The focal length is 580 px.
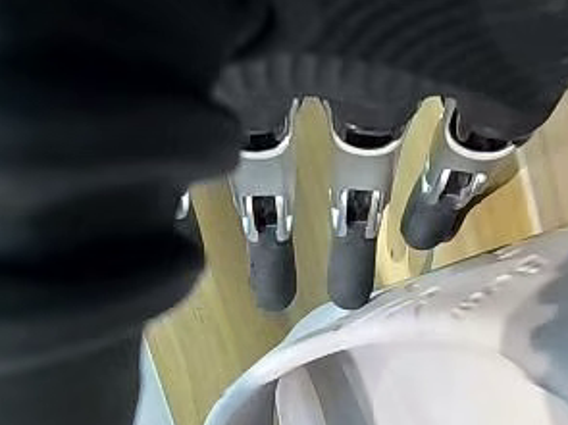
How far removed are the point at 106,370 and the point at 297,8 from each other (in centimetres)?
4.0

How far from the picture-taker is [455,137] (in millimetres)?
125

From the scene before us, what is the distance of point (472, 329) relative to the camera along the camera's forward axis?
0.388 feet

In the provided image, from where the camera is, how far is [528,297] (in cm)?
11.9

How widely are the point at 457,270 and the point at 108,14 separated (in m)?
0.108

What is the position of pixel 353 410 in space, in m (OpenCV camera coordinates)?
(0.023, 0.066, 0.187)

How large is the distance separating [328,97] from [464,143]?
0.059m

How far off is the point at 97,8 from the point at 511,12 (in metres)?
0.044

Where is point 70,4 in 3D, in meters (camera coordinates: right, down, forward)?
(-0.015, -0.014, 0.047)

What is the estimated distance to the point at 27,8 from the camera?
0.148 ft

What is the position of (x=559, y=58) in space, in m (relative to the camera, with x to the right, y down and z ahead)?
(0.035, -0.019, 0.077)

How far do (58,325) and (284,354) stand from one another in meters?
0.103

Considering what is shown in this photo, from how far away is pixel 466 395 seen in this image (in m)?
0.161

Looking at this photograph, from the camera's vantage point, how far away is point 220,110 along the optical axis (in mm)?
61

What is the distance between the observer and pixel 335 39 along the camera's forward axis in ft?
0.217

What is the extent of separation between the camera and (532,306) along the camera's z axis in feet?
0.382

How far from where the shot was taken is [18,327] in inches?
1.87

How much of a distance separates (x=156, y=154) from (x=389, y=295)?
101 millimetres
